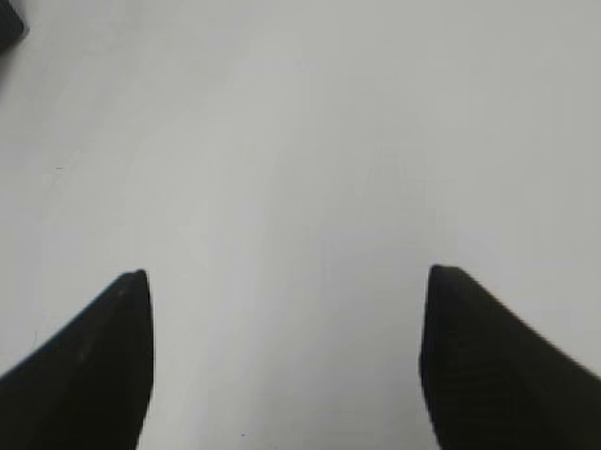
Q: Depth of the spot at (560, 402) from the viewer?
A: Roughly 79 millimeters.
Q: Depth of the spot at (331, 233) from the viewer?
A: Roughly 368 millimeters.
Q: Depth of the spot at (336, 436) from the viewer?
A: Roughly 315 millimeters.
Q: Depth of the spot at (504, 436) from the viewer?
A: Roughly 87 millimeters.
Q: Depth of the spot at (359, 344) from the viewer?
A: Roughly 336 millimeters.
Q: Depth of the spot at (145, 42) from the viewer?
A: Roughly 448 millimeters.
